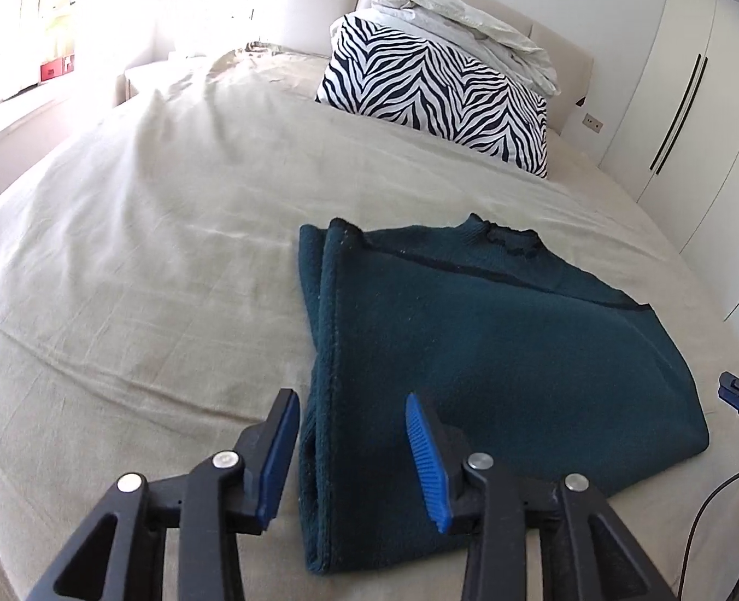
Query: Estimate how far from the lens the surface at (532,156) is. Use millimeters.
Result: 698 mm
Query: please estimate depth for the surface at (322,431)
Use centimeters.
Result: 15.6 cm
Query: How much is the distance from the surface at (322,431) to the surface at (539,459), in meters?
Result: 0.150 m
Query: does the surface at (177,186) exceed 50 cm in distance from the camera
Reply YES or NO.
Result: NO
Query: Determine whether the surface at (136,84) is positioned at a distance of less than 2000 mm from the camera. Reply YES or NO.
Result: YES
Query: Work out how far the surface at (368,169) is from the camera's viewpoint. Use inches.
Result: 16.3 in
